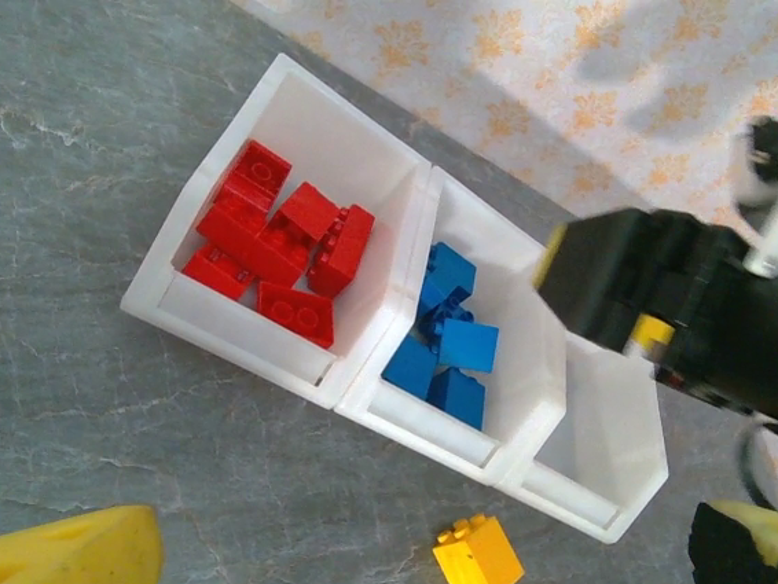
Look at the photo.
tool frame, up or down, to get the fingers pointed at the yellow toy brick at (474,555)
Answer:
Shift down.
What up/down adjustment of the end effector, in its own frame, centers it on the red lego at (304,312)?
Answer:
Shift 0.060 metres down.
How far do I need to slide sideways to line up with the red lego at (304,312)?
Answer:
Approximately 0.071 metres left.
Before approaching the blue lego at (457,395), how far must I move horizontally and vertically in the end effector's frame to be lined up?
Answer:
Shift 0.023 metres right and 0.121 metres down.
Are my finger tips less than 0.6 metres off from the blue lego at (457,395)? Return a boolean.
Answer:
true
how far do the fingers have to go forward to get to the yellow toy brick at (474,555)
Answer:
0.156 metres forward.
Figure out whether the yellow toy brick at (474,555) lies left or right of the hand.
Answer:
Pretty sure it's right.
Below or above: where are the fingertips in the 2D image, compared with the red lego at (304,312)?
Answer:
The fingertips appear below the red lego at (304,312) in the 2D image.
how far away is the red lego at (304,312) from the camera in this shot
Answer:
Approximately 0.325 metres.
